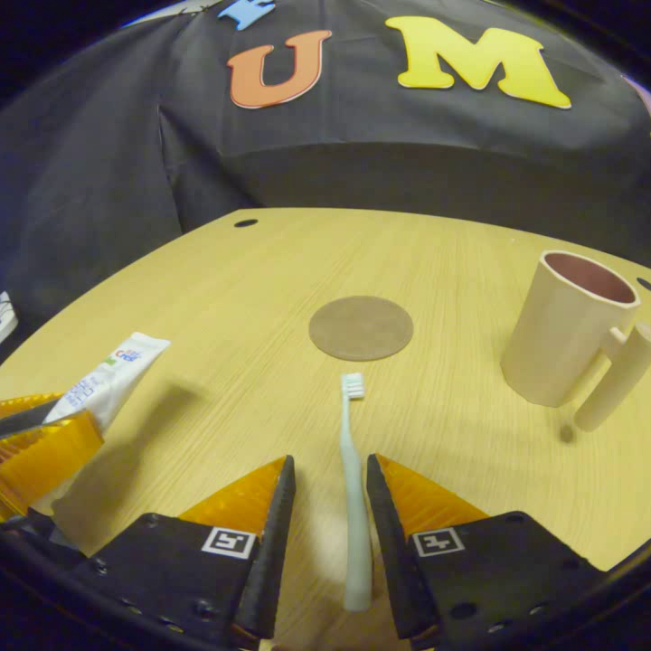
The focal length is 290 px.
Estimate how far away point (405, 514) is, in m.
0.08
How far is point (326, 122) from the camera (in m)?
0.48
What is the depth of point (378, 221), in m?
0.52
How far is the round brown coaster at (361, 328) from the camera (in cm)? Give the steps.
Real size ≈ 9.3 cm
Edges: (308, 328), (413, 328)
Apparent size = 413 − 308 = 105 px
Distance = focal length × real size ÷ apparent size = 290 × 9.3 ÷ 105 = 25.7 cm
